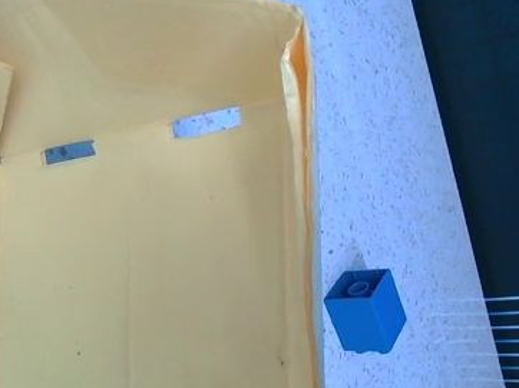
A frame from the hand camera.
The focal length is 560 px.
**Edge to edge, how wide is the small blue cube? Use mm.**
Approx. 43 mm

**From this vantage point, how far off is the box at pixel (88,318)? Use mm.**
Approx. 146 mm

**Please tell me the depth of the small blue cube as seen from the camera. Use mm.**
Approx. 317 mm

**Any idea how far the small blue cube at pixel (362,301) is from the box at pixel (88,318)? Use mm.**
Approx. 191 mm

